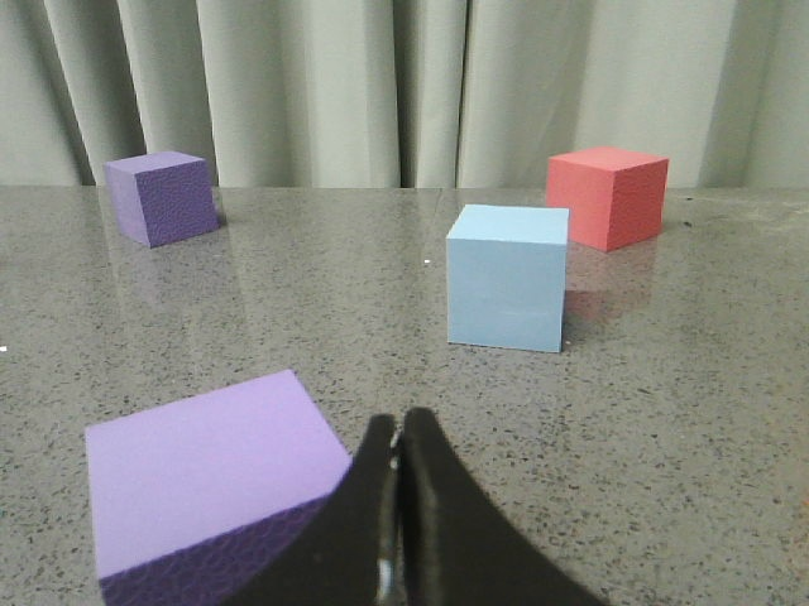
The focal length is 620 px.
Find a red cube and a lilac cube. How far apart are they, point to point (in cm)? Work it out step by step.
Red cube: at (608, 196), depth ≈ 43.6 cm
Lilac cube: at (209, 485), depth ≈ 15.5 cm
Gap in the image plane ≈ 22.3 cm
Depth gap = 43.6 − 15.5 = 28.1 cm
Straight-line distance = √(gap in the image plane² + depth gap²) = √(22.3² + 28.1²) = 35.9 cm
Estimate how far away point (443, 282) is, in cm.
41.0
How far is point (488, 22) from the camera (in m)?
0.555
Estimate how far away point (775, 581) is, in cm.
19.1
